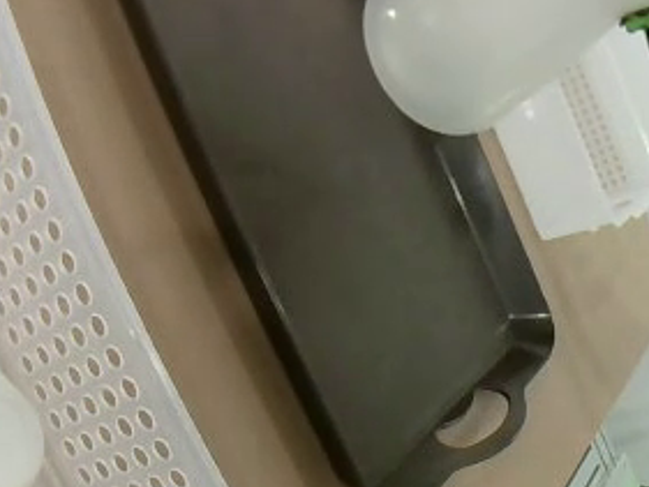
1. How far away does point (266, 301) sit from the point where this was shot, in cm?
41.8
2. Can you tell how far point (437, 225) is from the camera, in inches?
23.4
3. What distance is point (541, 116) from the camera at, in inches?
27.5
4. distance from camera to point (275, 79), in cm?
50.5
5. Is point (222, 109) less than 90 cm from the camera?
yes
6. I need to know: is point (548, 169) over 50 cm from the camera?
yes
